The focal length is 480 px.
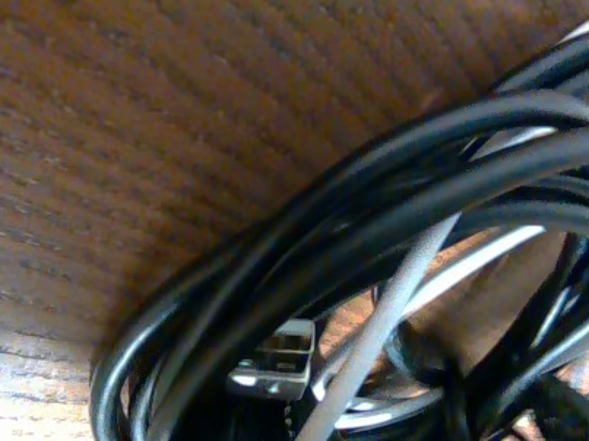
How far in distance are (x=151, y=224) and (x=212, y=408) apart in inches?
1.29

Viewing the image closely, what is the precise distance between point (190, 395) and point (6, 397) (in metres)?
0.028

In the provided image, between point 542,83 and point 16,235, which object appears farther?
point 542,83

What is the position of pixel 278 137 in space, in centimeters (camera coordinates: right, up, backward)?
(-0.2, 1.1, -6.3)

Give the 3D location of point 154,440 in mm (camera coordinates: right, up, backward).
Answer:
(-22, -34, -70)

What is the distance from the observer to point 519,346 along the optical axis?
11.6cm

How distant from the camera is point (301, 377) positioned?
7.0 cm

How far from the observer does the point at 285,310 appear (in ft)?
0.208

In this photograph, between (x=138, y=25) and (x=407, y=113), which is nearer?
(x=138, y=25)

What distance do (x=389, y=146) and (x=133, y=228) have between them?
1.41 inches

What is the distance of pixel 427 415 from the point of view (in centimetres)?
12.1

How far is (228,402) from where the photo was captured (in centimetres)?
7.7

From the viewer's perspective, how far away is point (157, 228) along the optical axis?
62 mm

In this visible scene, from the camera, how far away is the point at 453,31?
6.8 centimetres

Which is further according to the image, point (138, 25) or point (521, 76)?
point (521, 76)

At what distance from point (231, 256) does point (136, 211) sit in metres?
0.015

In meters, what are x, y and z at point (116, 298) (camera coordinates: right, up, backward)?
(-0.025, -0.011, -0.065)

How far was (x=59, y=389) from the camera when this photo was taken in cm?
7.0

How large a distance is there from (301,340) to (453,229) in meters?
0.028

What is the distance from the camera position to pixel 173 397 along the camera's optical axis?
0.067 meters

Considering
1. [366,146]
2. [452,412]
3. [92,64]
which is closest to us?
[92,64]

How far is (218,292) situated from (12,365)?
0.031 meters

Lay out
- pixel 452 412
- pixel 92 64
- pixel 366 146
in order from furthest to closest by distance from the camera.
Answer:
pixel 452 412 → pixel 366 146 → pixel 92 64
